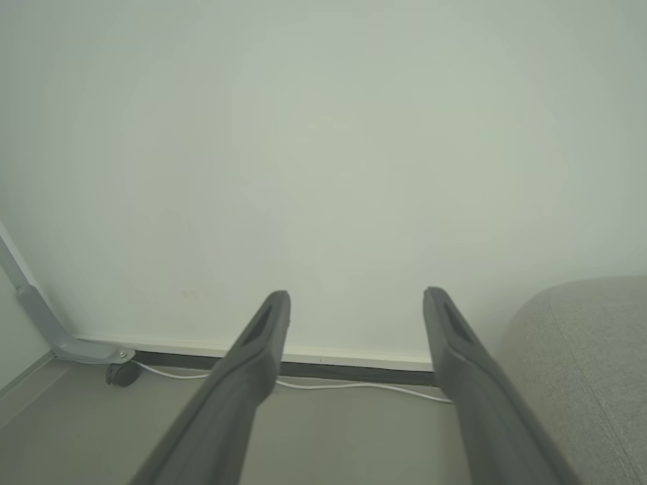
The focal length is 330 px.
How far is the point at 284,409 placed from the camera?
25.49 inches

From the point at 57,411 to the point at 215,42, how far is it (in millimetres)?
814

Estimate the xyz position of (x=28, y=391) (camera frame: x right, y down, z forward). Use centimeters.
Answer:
(-67.3, 33.9, 76.0)

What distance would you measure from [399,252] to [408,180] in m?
0.122

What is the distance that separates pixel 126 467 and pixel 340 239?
21.86 inches

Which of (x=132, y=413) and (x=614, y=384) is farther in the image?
(x=132, y=413)

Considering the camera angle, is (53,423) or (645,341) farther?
(53,423)

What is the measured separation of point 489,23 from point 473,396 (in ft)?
1.484

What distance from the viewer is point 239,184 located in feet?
1.820

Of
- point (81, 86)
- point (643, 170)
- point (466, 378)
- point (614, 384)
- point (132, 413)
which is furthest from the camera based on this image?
point (132, 413)

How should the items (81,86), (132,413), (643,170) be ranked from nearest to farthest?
1. (643,170)
2. (81,86)
3. (132,413)

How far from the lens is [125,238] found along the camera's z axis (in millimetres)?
667

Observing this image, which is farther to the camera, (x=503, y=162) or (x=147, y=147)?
(x=147, y=147)

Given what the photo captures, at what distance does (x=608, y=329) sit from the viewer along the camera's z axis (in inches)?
10.49

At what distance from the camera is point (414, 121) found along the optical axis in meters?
0.447

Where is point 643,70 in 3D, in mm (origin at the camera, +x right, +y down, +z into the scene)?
(369, -201, 354)

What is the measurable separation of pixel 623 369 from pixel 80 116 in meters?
0.769

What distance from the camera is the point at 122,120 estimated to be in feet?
1.819

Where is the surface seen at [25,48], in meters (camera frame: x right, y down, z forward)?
(-0.452, -0.295, 0.537)

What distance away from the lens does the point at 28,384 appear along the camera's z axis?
0.759 m

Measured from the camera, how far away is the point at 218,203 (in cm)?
58.0

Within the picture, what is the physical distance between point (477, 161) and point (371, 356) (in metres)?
0.418

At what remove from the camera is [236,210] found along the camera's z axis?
22.81 inches
